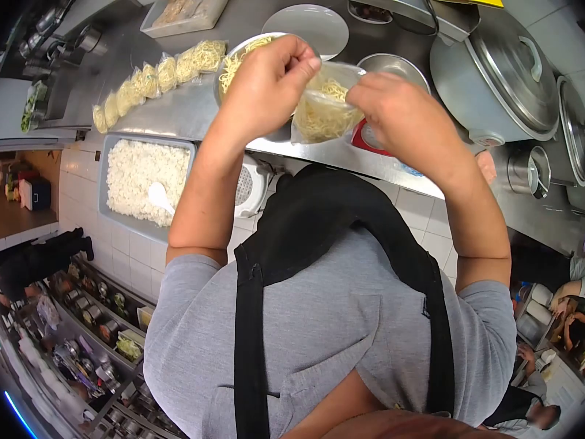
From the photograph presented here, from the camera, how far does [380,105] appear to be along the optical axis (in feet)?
0.603

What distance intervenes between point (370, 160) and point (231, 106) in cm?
48.2

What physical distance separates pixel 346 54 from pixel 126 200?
113.7 cm

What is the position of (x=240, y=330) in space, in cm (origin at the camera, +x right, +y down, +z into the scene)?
(-4.8, 10.0, 18.2)

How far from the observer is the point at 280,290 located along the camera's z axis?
0.216 metres

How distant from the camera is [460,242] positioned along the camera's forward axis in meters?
0.293

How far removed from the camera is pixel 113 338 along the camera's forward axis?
3.715 ft

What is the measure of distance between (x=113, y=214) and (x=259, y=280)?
112.6 cm

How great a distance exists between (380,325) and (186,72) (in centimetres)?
79.8

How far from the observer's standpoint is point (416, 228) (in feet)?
4.826

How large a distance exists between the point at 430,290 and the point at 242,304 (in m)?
0.205

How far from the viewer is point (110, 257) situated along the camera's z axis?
1835 mm

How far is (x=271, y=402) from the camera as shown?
13.0 cm

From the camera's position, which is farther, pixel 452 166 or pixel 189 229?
pixel 189 229

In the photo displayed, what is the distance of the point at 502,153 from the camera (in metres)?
0.527

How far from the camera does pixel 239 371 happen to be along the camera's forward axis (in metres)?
0.150

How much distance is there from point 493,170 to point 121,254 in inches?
110.08

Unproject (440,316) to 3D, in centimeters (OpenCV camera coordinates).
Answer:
(15.5, 10.4, 18.4)

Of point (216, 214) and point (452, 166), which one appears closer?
point (452, 166)

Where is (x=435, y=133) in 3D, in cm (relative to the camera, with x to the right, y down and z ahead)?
(14.0, -8.4, 17.6)
